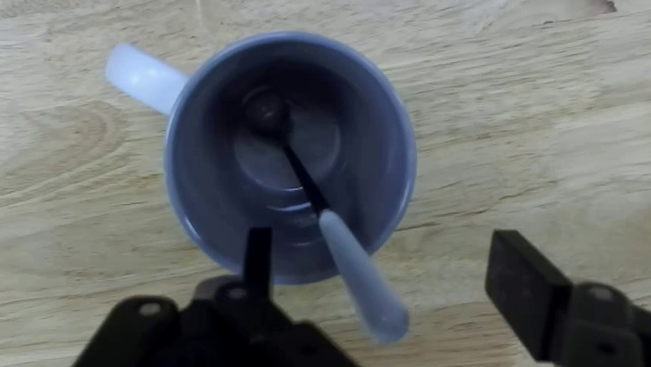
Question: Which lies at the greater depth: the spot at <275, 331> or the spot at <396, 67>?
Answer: The spot at <396, 67>.

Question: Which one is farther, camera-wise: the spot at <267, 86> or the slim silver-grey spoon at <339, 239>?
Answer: The spot at <267, 86>.

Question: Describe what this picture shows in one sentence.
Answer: A mug with a spoon resting inside it sits on a light wooden surface, seen from above between two dark gripper fingers.

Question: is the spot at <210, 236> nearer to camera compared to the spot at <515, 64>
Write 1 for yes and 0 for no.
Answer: 1

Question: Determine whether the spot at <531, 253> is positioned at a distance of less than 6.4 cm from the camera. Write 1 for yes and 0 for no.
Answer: 0

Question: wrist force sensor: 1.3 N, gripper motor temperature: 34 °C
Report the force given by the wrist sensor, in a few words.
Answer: 1.3 N

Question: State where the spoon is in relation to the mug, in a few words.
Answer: Inside the mug, handle over the rim

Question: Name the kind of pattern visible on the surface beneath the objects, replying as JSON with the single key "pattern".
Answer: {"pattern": "wood grain"}

